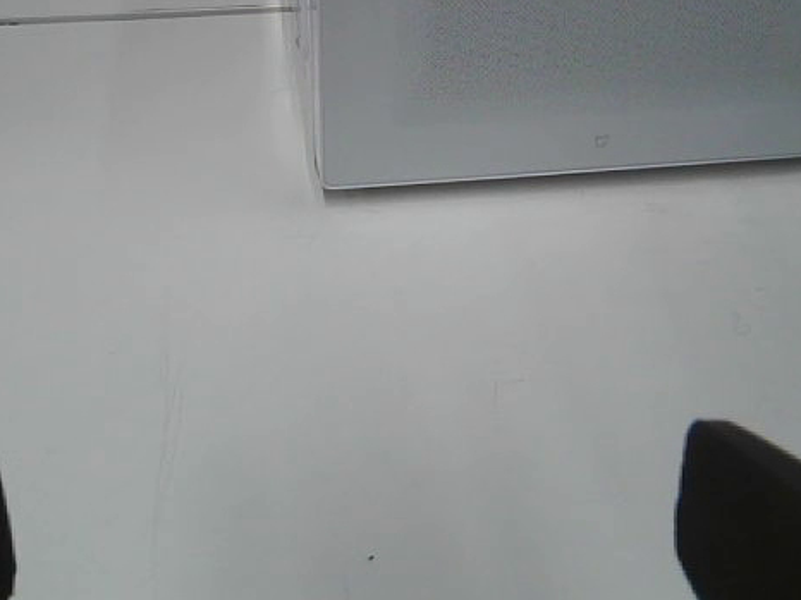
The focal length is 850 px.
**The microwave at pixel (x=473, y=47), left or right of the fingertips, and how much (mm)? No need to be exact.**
Something like 71 millimeters to the right.

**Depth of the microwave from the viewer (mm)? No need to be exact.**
Approximately 449 millimeters.

